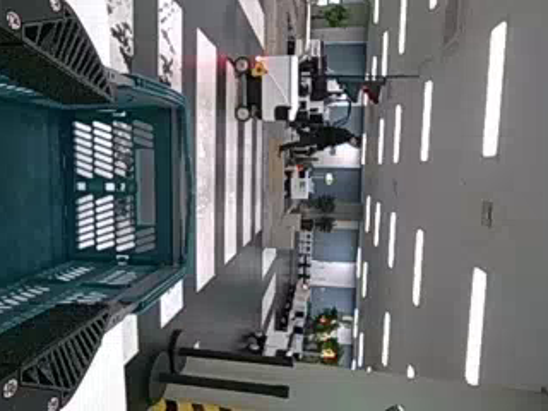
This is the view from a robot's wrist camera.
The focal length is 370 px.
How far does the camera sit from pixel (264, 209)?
Approximately 6.74 m.
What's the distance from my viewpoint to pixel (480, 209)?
I'd say 4.02 m.
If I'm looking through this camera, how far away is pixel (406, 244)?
About 7.17 m.
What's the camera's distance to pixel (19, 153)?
Estimated at 0.36 m.
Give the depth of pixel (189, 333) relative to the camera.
Roughly 3.07 m.
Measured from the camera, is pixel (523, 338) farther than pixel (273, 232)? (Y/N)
N
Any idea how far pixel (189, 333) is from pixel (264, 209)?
3.84 m
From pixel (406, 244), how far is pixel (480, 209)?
It comes to 3.24 m.
